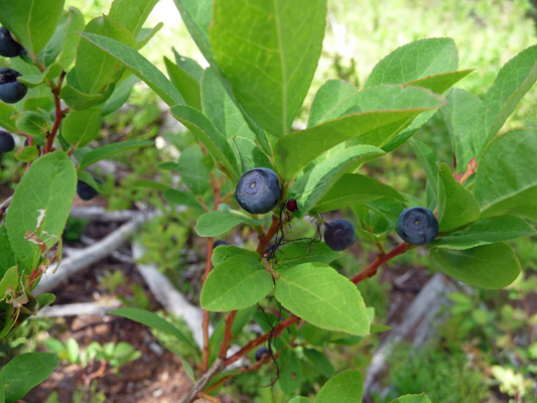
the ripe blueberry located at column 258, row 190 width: 1.0 cm
